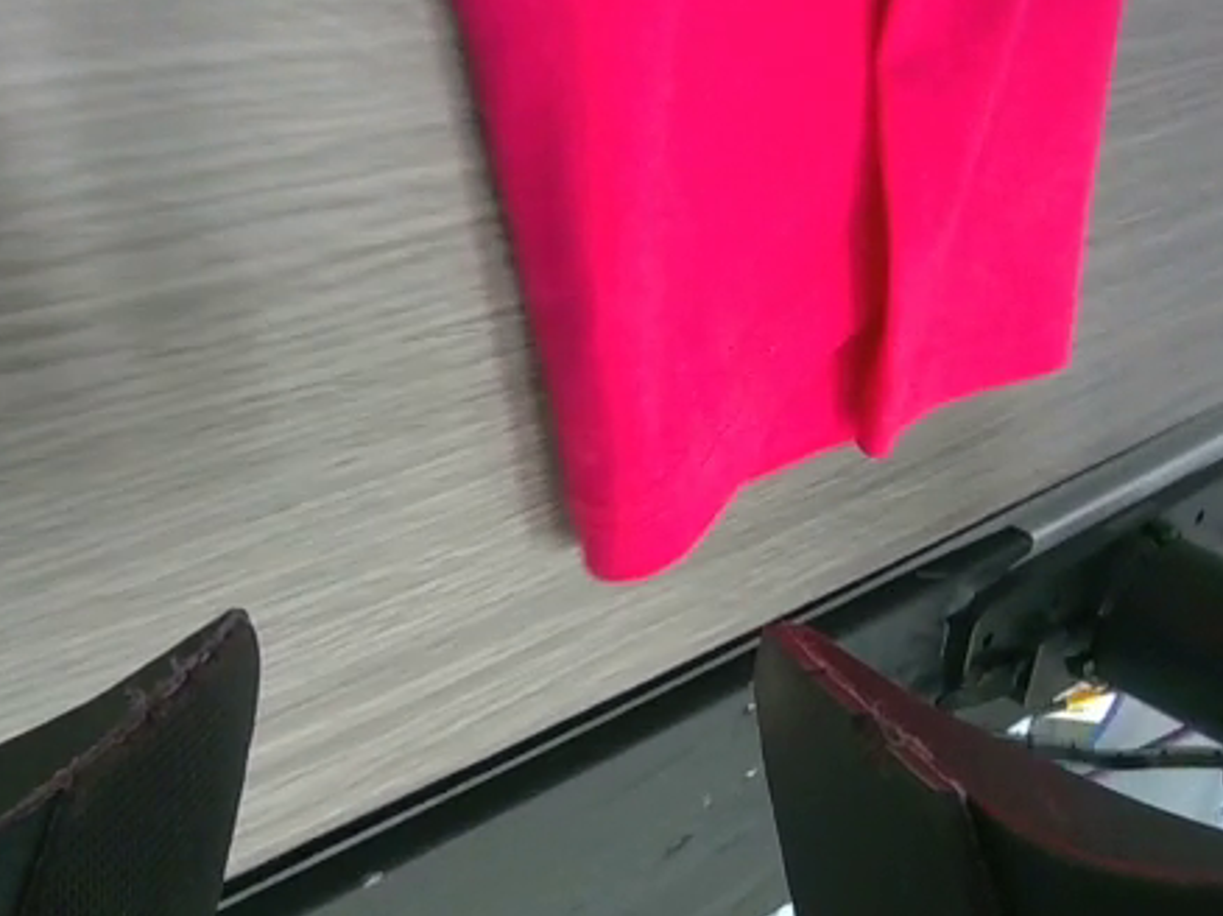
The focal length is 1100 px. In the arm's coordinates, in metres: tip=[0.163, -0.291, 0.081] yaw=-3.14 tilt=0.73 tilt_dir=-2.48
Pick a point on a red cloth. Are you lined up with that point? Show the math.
Red cloth: pixel (794, 68)
Going straight down, the gripper lands at: (292, 470)
Error right in the picture ≈ 0.110 m
Error up in the picture ≈ 0.066 m
Picture right, in the arm's axes = (cos(yaw), sin(yaw)) = (cos(-3.14), sin(-3.14)) = (-1.000, -0.002)
Picture up, in the arm's axes = (-sin(yaw), cos(yaw)) = (0.002, -1.000)
Move = error right · picture right + error up · picture up = 0.110 · (-1.000, -0.002) + 0.066 · (0.002, -1.000) = (-0.110, -0.066) m
Target = tip + move = (0.163, -0.291) + (-0.110, -0.066) = (0.053, -0.357) m
Length of the move = √((-0.110)² + (-0.066)²) = 0.128 m
Lined up (within 0.02 m)? 0.128 ≥ 0.02, so no
